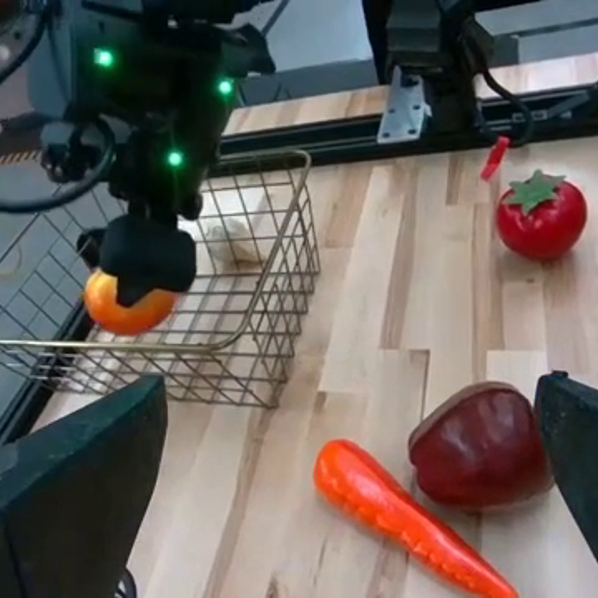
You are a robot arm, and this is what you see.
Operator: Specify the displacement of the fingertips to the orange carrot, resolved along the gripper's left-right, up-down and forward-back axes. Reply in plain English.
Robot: 53 mm right, 174 mm down and 169 mm forward to reach the orange carrot.
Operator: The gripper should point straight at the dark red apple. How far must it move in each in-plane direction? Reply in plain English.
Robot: Move 88 mm right and 124 mm down.
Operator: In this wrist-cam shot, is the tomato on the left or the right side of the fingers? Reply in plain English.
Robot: The answer is right.
